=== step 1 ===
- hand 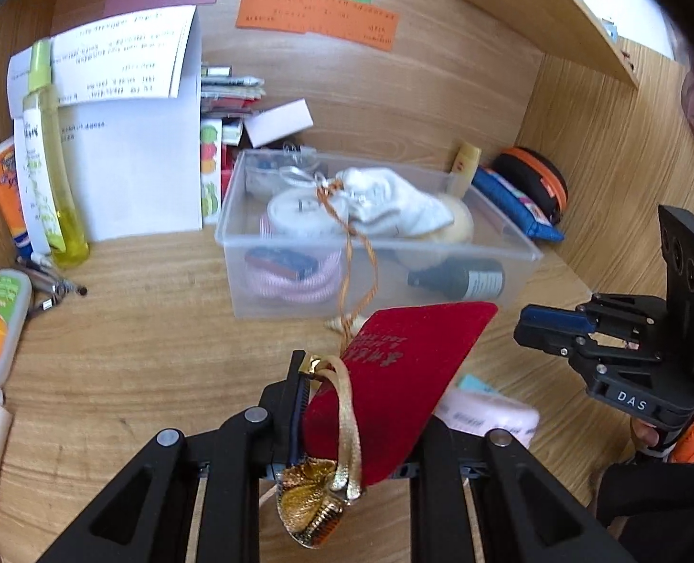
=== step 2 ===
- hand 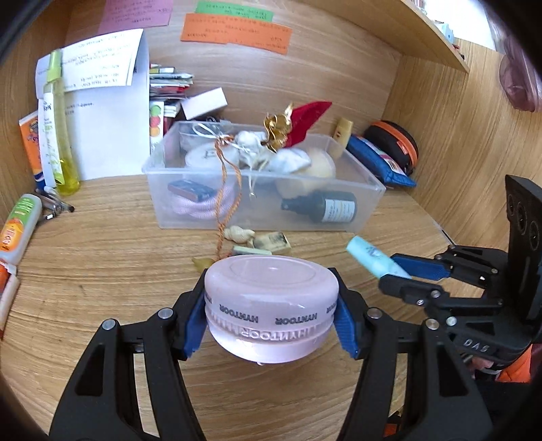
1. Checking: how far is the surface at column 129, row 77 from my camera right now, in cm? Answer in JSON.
{"answer_cm": 14.5}
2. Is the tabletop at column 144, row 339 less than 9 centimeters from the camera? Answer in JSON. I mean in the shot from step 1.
{"answer": false}
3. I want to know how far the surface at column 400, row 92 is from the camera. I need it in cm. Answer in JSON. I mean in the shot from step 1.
{"answer_cm": 36.0}
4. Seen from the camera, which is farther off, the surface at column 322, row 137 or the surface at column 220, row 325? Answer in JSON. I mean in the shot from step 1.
{"answer": "surface at column 322, row 137"}
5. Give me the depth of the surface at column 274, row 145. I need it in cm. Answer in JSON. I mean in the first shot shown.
{"answer_cm": 29.8}
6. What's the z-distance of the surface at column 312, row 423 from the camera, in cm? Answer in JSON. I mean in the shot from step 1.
{"answer_cm": 8.1}
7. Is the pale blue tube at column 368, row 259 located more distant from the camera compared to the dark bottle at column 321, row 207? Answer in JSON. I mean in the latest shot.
{"answer": false}
